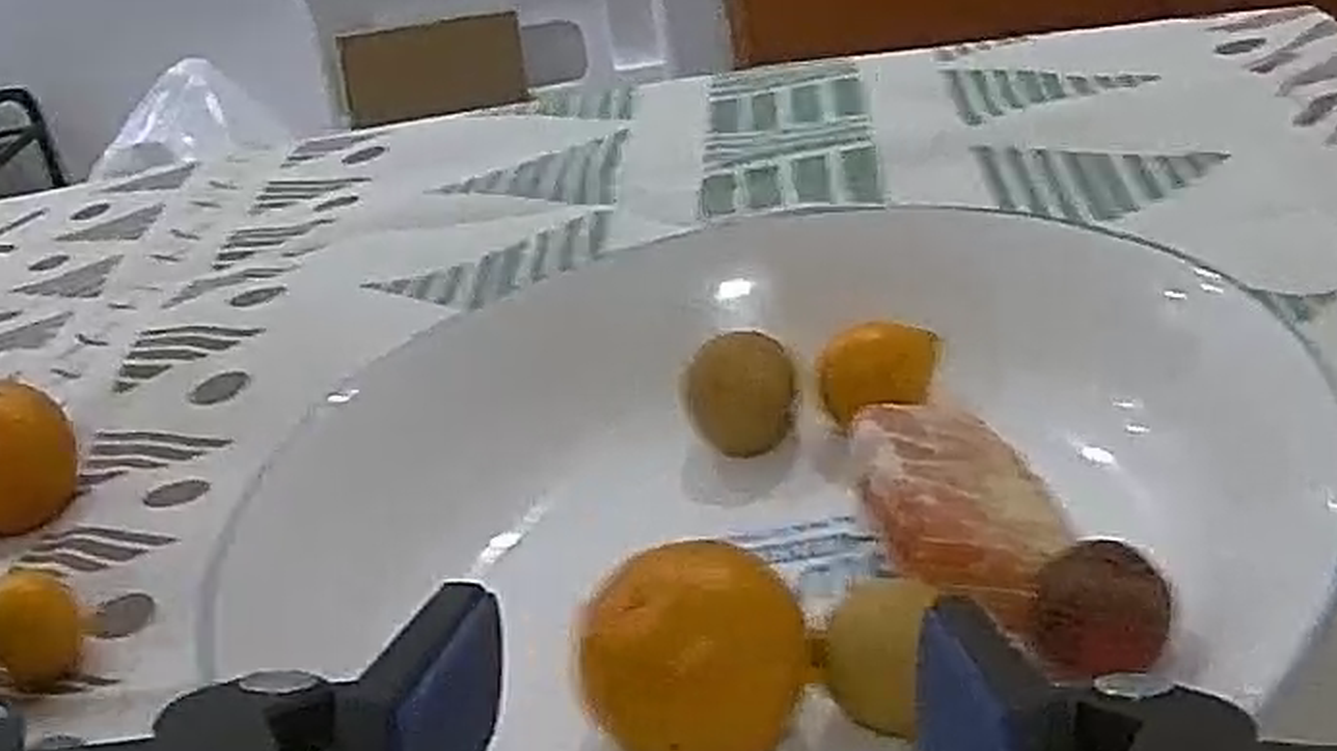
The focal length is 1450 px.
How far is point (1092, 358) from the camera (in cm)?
29.2
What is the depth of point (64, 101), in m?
1.93
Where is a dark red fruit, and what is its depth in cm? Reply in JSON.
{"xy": [1106, 605], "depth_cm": 22.3}
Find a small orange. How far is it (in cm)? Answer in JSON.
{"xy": [874, 367], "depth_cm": 30.9}
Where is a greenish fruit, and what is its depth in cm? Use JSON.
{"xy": [739, 392], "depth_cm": 31.2}
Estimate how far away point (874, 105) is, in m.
0.51
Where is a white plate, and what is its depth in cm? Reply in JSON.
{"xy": [1299, 392], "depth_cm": 24.2}
